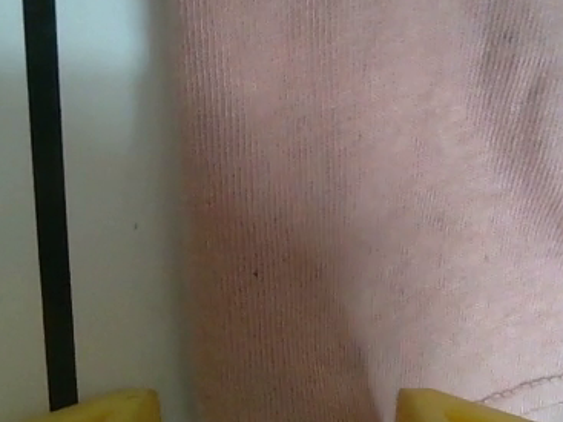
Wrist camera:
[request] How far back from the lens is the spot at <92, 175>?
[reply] 8.1cm
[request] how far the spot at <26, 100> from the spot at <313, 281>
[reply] 5.0cm
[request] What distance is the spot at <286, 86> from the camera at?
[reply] 8.8cm
